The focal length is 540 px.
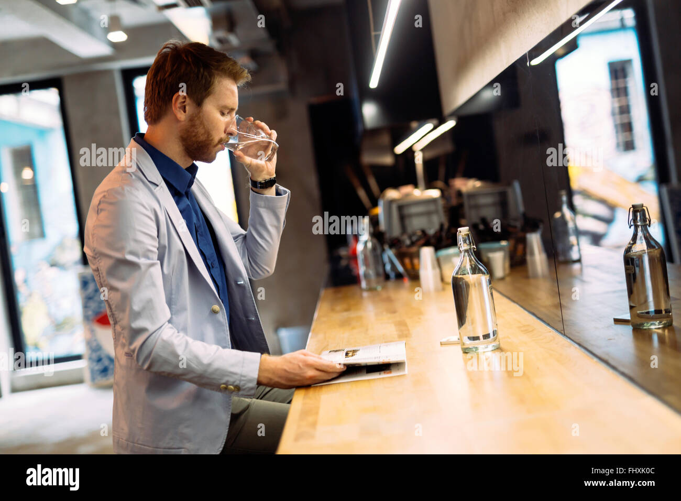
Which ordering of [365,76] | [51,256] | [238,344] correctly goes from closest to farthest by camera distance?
1. [238,344]
2. [365,76]
3. [51,256]

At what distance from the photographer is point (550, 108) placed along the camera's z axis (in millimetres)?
1267

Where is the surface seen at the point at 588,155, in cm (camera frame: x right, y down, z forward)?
(51, -20, 112)

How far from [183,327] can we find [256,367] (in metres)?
0.26

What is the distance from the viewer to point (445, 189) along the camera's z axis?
4.25 m

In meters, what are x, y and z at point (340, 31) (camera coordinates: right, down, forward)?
(0.00, -2.24, 5.55)

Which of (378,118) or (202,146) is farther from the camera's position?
(378,118)

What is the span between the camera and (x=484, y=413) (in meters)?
0.91

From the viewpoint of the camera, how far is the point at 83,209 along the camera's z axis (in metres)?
5.20

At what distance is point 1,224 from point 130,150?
453 centimetres

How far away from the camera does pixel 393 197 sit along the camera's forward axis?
3457 millimetres

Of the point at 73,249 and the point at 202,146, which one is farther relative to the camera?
the point at 73,249

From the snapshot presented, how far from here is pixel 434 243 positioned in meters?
2.67

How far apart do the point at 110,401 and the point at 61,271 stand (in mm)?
1515

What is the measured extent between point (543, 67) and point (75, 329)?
5087mm

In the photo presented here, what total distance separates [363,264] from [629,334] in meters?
1.60

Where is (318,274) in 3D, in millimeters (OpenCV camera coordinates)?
(-232, 248, 5652)

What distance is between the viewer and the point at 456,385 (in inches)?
42.4

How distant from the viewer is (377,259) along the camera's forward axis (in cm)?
270

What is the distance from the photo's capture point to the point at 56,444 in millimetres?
3521

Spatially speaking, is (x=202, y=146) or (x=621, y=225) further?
(x=202, y=146)

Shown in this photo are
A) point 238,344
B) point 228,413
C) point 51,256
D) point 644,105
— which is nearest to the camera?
point 644,105

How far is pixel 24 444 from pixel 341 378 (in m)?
3.33
